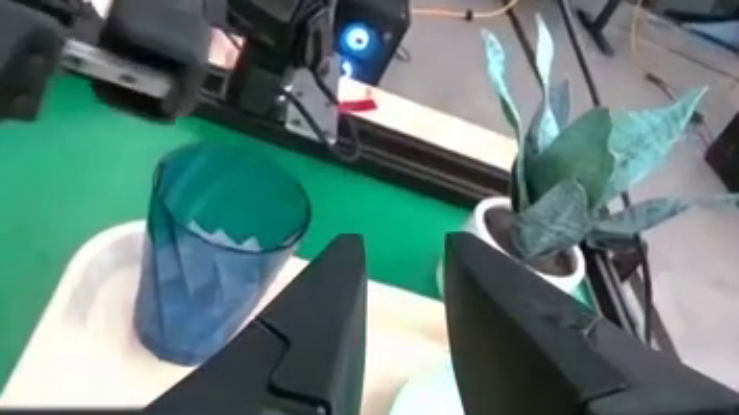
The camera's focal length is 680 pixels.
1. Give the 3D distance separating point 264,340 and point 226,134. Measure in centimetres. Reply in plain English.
As the crow flies, point 264,340 to point 226,134 is 57 centimetres.
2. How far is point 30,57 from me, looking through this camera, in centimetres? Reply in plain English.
The z-distance from the camera to point 30,57 is 20 centimetres.
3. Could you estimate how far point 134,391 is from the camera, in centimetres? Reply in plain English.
The range from the camera to point 134,391 is 40 centimetres.
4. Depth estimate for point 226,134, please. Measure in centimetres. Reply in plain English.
In camera coordinates, point 226,134 has a depth of 62 centimetres.
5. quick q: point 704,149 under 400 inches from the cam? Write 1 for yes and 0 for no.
1
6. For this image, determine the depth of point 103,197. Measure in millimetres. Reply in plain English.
Point 103,197 is at a depth of 502 millimetres.
